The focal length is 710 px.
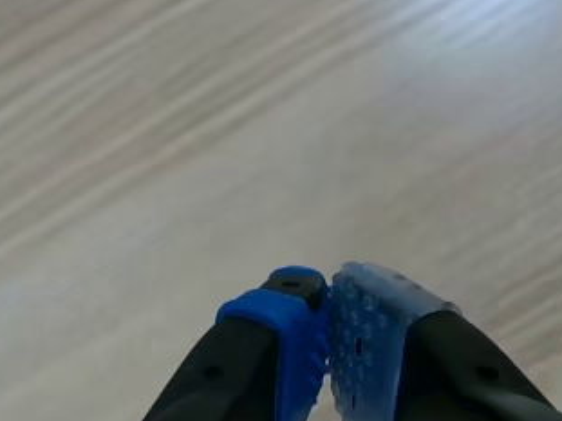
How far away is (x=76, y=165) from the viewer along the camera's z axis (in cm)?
18.8

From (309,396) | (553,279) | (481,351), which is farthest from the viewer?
(553,279)

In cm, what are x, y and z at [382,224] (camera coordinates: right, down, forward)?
(2.4, 0.4, 17.1)

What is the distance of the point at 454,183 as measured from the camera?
17.0 cm

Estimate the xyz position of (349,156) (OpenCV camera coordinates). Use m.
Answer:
(0.017, -0.013, 0.176)

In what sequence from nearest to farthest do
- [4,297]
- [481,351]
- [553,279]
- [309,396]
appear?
1. [481,351]
2. [309,396]
3. [553,279]
4. [4,297]

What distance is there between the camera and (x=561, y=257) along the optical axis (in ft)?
0.535

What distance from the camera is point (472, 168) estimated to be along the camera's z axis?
0.170 m

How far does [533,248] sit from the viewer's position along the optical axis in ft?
0.539

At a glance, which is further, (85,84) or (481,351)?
(85,84)

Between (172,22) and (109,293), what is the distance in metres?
0.073

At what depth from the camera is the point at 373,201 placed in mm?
173

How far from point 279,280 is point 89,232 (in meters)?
0.081

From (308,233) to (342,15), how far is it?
0.056 m

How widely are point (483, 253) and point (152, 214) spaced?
8.2 cm

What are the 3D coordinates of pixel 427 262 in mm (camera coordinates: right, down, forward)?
(34, 13, 168)

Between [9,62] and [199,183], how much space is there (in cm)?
6.5

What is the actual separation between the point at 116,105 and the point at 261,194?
0.152ft

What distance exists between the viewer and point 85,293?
18.2 cm

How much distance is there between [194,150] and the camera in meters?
0.183

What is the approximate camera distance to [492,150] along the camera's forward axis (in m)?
0.170
